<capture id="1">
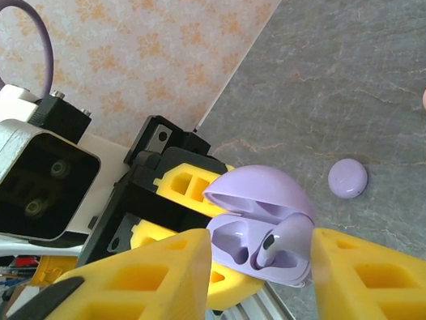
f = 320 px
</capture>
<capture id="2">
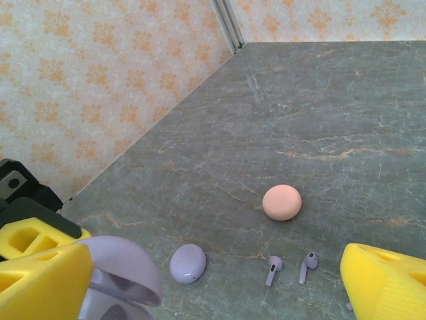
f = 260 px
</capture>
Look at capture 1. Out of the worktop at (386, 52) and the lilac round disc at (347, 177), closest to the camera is the lilac round disc.
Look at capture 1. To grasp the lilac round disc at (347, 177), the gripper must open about 48 mm.
